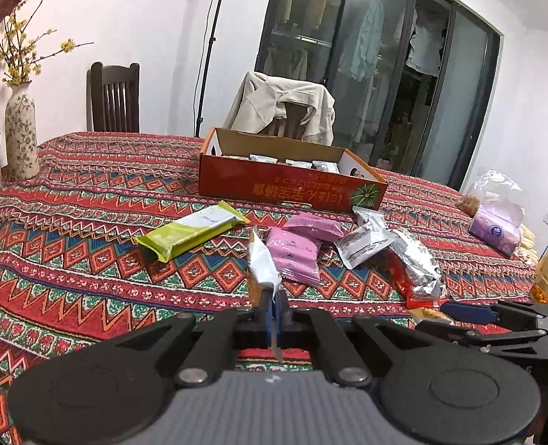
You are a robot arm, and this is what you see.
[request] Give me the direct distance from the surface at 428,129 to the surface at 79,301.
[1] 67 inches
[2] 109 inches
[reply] 2
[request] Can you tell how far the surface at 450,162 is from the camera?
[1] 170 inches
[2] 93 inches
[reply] 2
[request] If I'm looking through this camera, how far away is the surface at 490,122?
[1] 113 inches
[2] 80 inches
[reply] 2
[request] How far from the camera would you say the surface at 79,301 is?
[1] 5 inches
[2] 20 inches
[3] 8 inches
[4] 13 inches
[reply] 3
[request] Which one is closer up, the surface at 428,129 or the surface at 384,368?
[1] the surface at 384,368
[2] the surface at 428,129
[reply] 1
